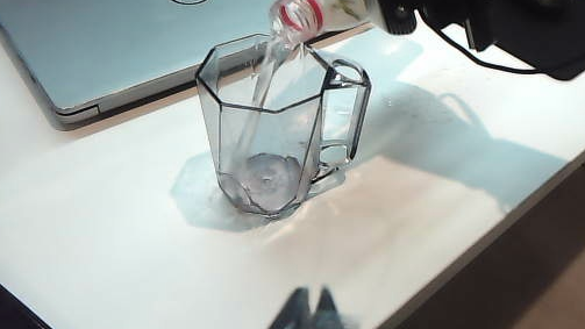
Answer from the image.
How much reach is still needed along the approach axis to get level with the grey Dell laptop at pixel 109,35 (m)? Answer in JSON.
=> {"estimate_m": 0.369}
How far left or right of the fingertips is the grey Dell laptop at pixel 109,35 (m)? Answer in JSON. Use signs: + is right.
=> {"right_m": -0.218}
